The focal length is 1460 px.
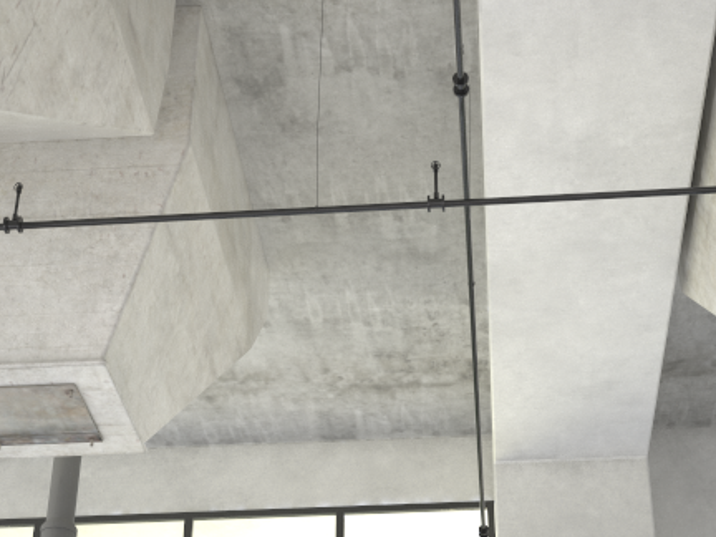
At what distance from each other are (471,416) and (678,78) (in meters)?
5.58

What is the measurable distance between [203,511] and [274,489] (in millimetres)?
726

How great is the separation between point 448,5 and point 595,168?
1444 millimetres

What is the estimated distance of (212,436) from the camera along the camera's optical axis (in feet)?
47.5

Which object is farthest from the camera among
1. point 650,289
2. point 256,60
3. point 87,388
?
point 650,289

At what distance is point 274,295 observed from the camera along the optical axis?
41.0 feet

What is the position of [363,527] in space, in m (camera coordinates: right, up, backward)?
(0.11, -5.20, -28.93)

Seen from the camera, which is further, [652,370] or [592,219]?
[652,370]

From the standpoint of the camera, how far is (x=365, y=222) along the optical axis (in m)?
11.7

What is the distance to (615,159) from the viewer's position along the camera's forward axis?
9.88 meters

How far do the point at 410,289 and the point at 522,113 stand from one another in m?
3.15

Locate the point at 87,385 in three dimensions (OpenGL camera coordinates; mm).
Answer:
(-1555, -678, -8448)

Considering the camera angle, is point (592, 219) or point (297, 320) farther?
point (297, 320)

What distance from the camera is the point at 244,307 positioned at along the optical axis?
10.9 m

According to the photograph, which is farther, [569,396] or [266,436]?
[266,436]

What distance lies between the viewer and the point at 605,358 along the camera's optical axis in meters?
11.9

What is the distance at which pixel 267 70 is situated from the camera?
1036 centimetres

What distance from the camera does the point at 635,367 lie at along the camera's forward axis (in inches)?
470

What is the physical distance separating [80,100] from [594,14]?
3.12m

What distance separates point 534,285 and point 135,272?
11.7ft

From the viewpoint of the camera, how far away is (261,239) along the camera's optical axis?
38.9ft

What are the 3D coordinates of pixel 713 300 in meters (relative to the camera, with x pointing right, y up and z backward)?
(2.59, -0.23, -10.56)

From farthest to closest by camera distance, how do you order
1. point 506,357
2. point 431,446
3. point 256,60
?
1. point 431,446
2. point 506,357
3. point 256,60
